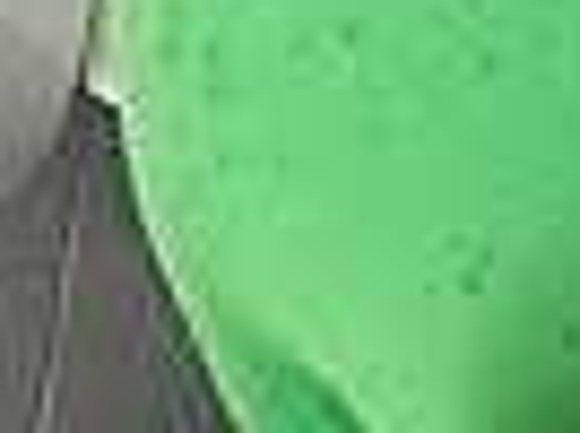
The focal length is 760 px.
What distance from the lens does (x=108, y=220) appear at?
597 mm

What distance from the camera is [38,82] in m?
0.33

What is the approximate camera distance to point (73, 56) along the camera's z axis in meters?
0.33

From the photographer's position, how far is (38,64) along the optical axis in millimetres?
321

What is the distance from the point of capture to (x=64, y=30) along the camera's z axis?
1.047ft

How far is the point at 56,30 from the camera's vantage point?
0.32 metres

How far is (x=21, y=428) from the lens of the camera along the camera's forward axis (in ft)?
2.08

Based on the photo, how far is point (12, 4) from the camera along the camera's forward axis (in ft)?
0.99

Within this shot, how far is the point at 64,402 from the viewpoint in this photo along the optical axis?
65.2 cm
